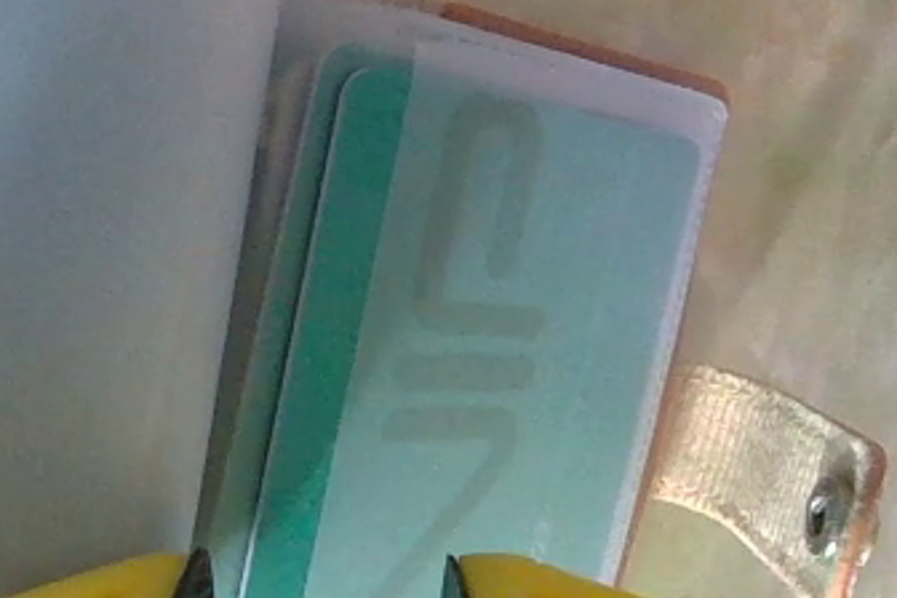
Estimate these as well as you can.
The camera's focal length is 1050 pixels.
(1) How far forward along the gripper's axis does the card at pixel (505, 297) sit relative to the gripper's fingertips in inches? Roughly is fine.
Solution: About 1 inch.
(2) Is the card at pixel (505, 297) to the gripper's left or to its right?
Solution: Right.
